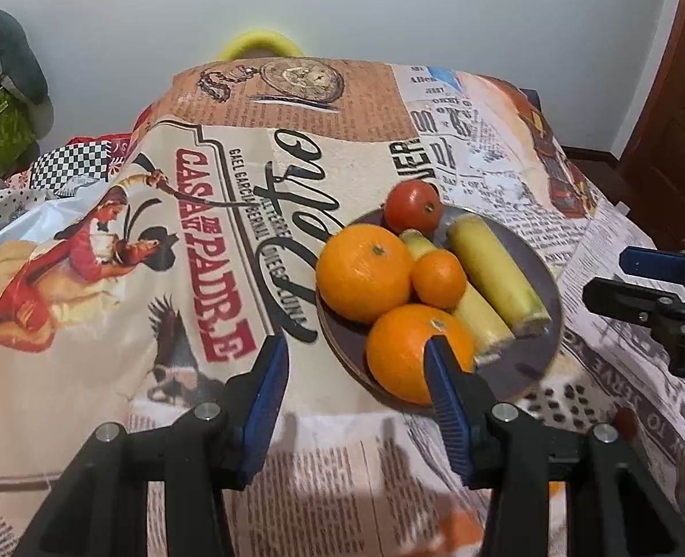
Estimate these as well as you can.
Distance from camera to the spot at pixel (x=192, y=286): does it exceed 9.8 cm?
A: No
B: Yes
B
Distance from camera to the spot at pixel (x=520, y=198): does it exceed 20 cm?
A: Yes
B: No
A
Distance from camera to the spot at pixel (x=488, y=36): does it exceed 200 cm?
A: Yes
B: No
B
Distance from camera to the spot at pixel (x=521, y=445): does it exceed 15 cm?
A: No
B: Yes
A
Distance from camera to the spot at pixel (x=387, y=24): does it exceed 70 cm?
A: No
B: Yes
B
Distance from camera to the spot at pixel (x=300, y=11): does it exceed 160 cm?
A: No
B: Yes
A
